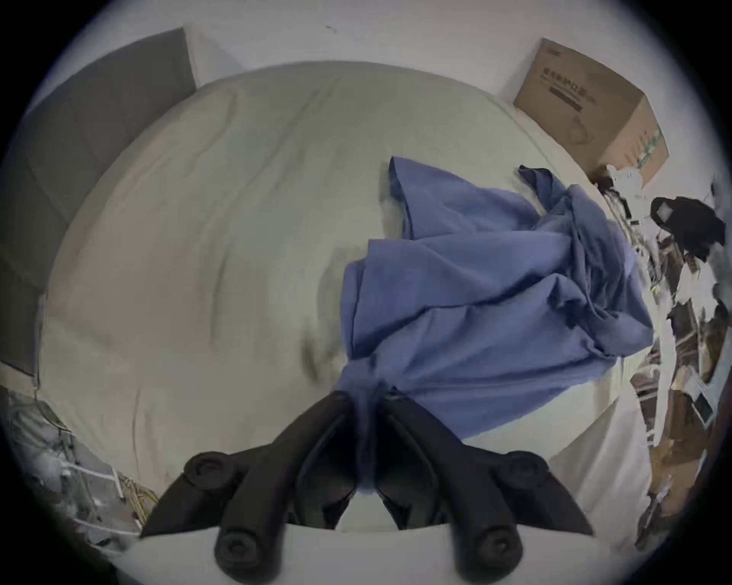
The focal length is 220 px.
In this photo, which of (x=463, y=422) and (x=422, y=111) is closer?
(x=463, y=422)

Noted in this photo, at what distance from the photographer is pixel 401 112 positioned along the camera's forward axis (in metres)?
0.27

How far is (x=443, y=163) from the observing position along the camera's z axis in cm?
20.8

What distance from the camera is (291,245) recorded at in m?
0.14

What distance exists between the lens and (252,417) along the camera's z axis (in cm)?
12.2

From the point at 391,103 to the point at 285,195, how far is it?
302mm

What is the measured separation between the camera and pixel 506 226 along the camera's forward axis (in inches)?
7.11

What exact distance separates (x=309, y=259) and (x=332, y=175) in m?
0.09

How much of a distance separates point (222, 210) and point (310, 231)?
0.09m

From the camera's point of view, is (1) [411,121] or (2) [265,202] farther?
(1) [411,121]

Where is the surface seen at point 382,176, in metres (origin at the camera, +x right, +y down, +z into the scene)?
(0.016, -0.109, 0.183)

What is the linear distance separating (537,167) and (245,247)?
47.4 cm

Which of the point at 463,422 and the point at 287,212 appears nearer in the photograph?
the point at 463,422

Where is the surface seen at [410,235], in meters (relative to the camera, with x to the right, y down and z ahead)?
(0.034, -0.044, 0.159)

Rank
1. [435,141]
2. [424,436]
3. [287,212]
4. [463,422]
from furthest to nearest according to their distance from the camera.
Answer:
[435,141] > [287,212] > [463,422] > [424,436]

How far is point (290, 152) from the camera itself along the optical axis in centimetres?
18.7

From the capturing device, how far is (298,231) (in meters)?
0.15

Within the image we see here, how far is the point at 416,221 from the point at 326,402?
5.52 inches

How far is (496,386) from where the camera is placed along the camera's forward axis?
0.441ft

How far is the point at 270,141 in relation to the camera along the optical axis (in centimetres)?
19.5

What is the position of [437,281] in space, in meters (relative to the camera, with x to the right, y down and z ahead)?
(0.048, -0.008, 0.142)

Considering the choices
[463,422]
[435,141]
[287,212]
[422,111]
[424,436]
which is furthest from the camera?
[422,111]
